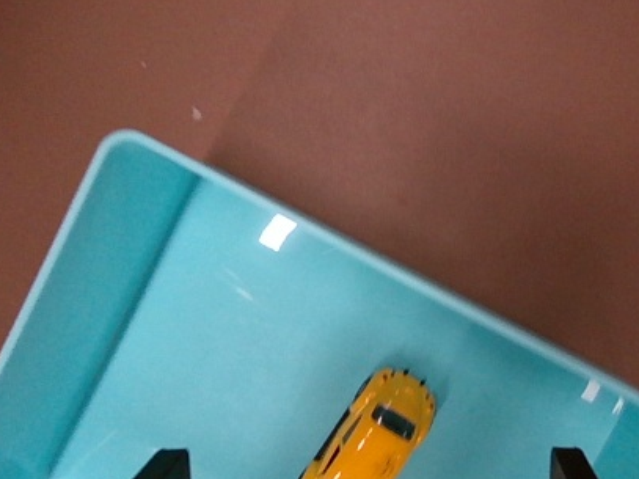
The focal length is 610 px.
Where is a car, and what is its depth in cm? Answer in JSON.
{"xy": [366, 453], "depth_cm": 31.6}
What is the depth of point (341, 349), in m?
0.353
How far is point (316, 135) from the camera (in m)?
0.346
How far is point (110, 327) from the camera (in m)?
0.340
